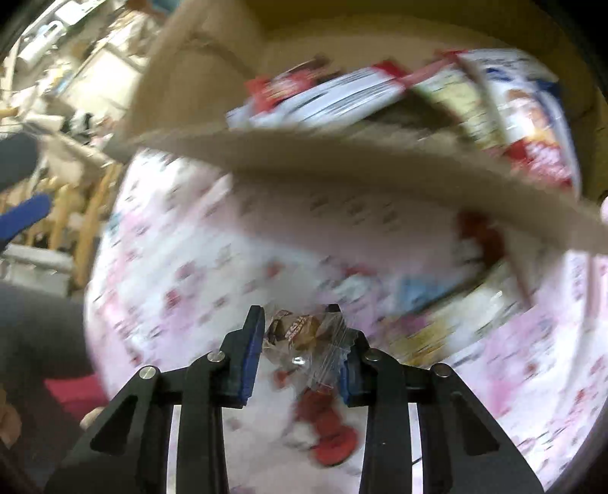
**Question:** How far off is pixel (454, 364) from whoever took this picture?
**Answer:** approximately 0.092 m

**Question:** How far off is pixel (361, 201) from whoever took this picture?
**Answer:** approximately 0.133 m

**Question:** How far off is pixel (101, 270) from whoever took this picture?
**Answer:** approximately 0.217 m

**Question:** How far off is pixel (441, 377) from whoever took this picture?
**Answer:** approximately 0.062 m

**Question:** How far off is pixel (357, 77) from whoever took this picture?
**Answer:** approximately 0.109 m

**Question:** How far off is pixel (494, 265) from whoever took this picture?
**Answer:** approximately 0.097 m

